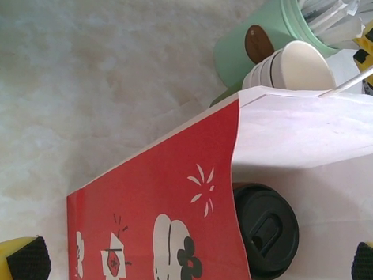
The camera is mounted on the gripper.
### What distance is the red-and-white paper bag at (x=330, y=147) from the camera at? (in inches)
9.4in

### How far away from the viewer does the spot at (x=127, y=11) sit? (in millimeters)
411mm

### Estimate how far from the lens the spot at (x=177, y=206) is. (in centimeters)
13.0cm

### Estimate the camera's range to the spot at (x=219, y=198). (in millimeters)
105mm

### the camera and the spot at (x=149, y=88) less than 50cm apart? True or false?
true

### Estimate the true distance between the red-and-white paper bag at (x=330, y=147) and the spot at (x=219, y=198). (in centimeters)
16.9cm

